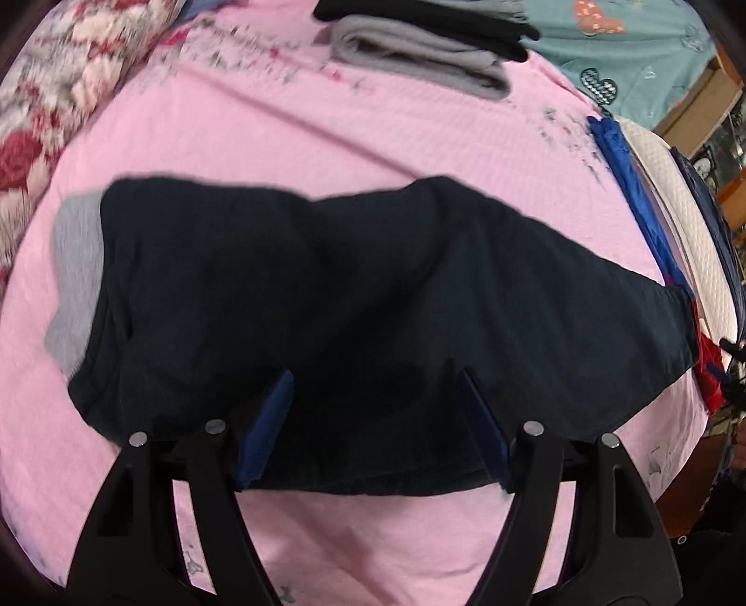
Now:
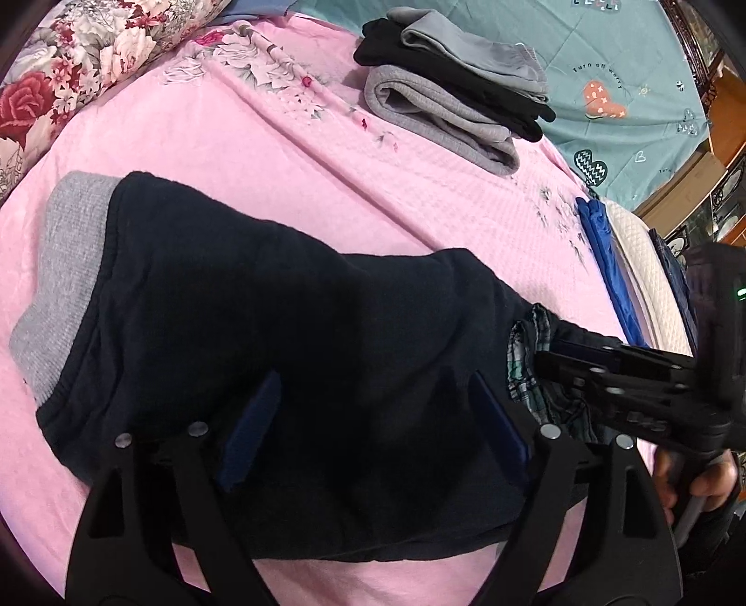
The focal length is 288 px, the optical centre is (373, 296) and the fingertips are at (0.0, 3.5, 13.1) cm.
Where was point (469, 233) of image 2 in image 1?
[460, 159]
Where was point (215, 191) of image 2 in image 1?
[200, 172]
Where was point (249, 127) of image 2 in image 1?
[223, 108]
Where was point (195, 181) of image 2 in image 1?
[180, 168]
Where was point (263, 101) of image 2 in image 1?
[233, 82]
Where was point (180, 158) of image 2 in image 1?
[164, 153]
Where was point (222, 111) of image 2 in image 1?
[196, 101]
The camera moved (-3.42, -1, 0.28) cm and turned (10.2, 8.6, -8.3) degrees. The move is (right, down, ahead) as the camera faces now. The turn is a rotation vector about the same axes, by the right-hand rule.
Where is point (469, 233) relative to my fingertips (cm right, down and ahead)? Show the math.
In image 1: (460, 159)
Lens distortion: too large to triangulate
Estimated depth: about 25.0 cm
Right of the camera: about 8.9 cm
Down from the camera: about -5.9 cm
From the fingertips = (right, down, depth) - fingertips = (8.9, -5.9, 25.0) - (0.0, 3.5, 13.1) = (8.9, -9.4, 11.9) cm
Between the fingers? no
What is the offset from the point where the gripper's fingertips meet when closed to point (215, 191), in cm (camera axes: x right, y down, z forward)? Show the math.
In image 1: (200, 172)
Lens distortion: too large to triangulate
Estimated depth: about 15.4 cm
Right of the camera: about -10.0 cm
Down from the camera: about -6.7 cm
From the fingertips = (right, down, depth) - fingertips = (-10.0, -6.7, 15.4) - (0.0, 3.5, 13.1) = (-10.0, -10.2, 2.3) cm
Between the fingers? no
